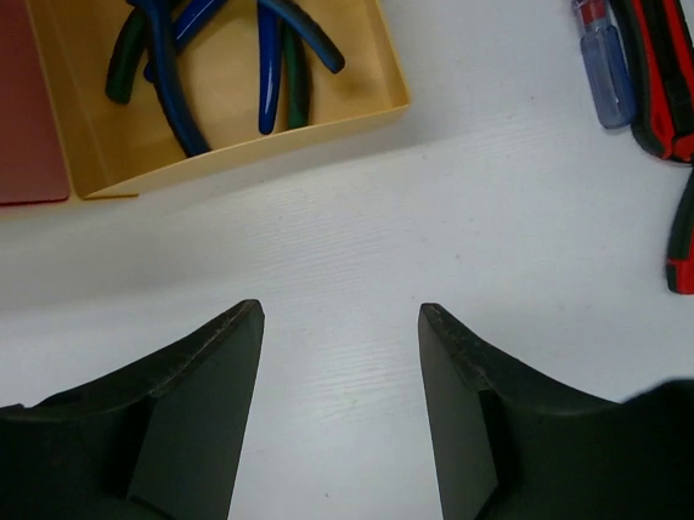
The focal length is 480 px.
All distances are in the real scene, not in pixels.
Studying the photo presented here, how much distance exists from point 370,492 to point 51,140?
0.294 metres

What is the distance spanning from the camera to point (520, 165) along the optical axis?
0.299 m

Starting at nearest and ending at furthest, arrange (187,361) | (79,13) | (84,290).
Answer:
(187,361)
(79,13)
(84,290)

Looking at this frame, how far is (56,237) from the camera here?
1.057ft

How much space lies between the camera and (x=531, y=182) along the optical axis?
300 millimetres

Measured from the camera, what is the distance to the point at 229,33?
295mm

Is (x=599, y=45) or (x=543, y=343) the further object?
(x=543, y=343)

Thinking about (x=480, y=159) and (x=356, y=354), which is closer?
(x=480, y=159)

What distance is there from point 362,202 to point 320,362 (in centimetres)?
11.2

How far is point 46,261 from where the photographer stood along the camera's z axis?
325mm

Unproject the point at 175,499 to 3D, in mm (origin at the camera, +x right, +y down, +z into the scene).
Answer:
(-30, 42, 83)

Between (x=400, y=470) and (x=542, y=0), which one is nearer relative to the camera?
(x=542, y=0)

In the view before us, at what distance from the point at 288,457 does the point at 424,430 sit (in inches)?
3.85

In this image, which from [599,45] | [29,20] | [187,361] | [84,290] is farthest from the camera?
[84,290]

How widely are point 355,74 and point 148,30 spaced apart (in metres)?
0.123

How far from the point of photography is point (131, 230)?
31.9cm

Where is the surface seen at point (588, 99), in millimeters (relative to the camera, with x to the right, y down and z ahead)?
(151, -101, 291)

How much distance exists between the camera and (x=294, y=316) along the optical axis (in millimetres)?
321

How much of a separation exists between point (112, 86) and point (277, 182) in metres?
0.114

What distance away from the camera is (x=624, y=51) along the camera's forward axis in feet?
0.924

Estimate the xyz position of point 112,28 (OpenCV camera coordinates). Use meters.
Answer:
(-0.147, -0.145, 0.296)

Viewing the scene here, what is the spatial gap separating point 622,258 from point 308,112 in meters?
0.223

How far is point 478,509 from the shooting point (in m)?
0.080
